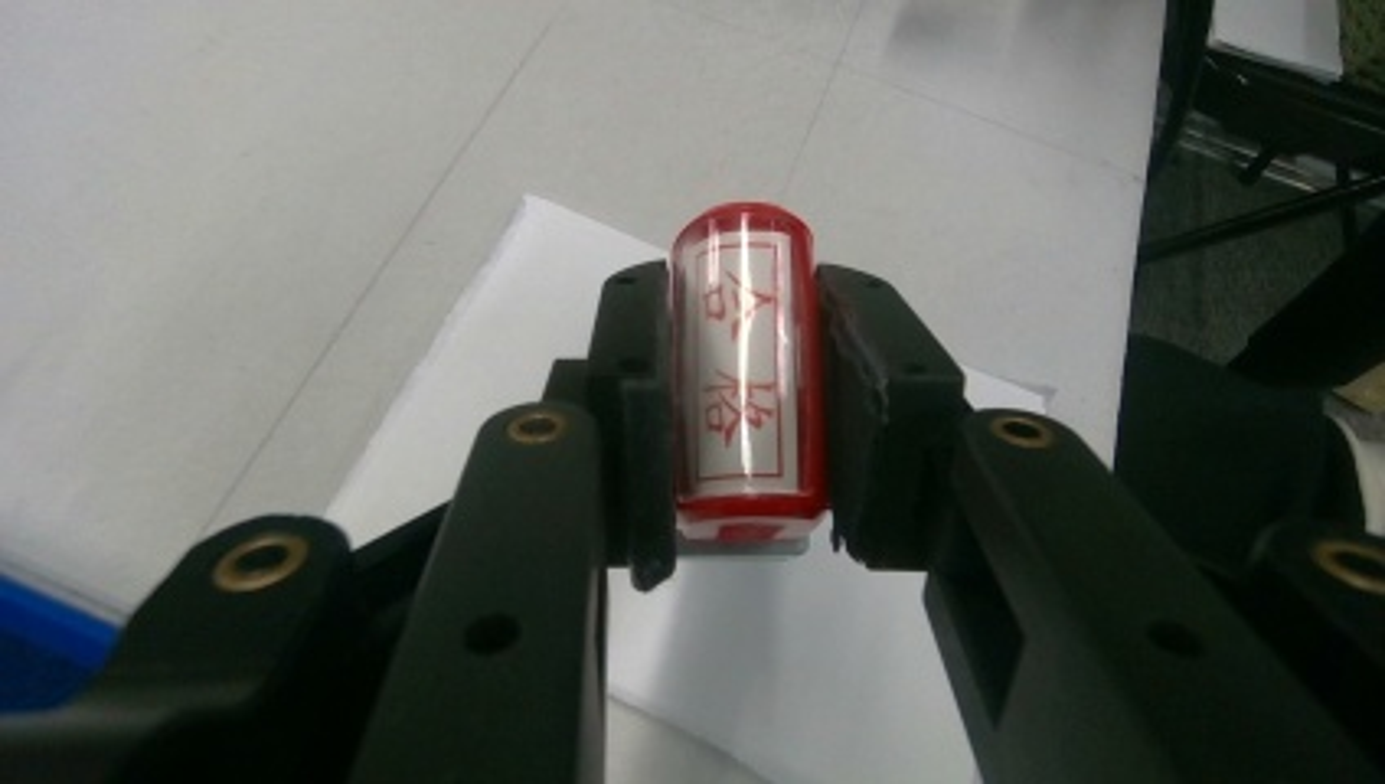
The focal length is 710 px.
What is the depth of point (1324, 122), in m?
0.612
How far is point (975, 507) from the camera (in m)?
0.075
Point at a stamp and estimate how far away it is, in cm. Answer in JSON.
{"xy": [746, 367], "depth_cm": 10.0}
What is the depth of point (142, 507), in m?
0.159
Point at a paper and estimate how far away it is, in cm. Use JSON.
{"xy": [494, 367], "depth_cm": 17.7}
